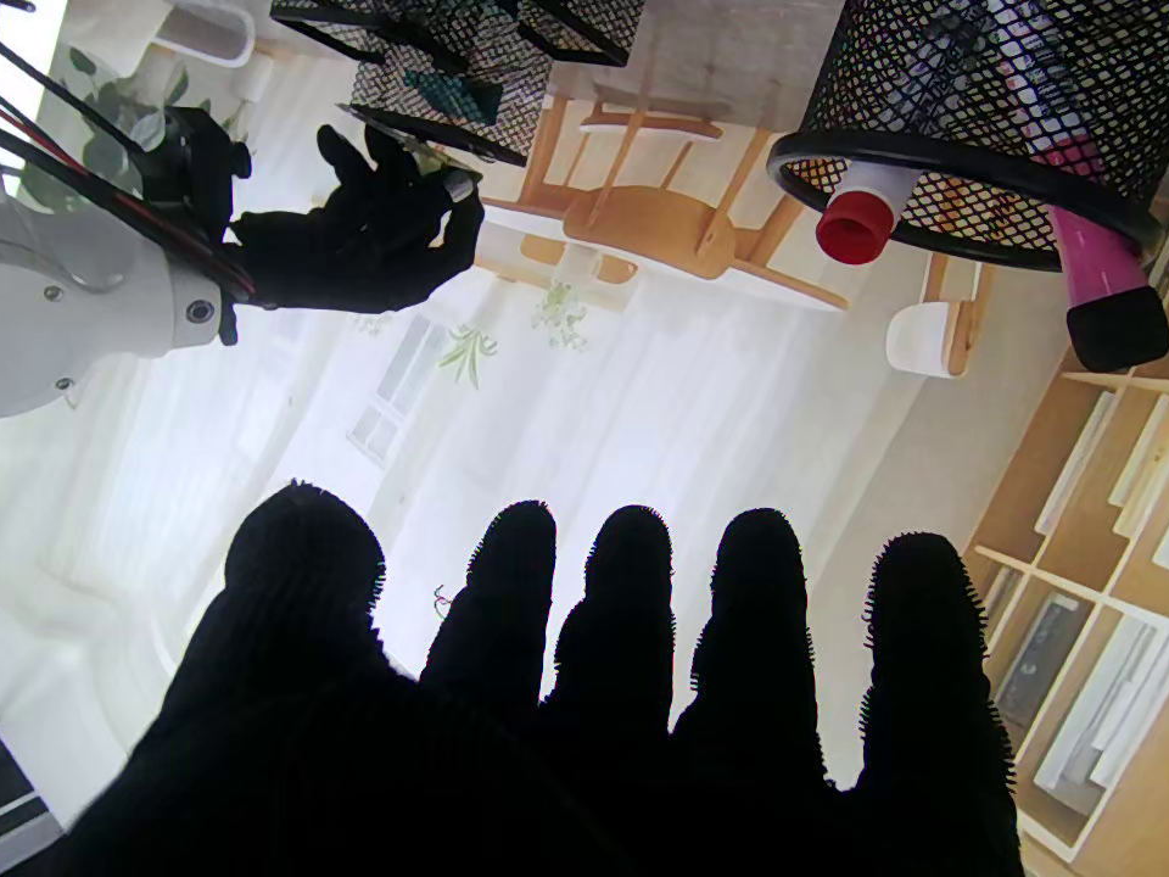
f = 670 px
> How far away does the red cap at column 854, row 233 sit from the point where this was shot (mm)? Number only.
137
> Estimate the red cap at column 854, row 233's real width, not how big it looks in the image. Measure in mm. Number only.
14
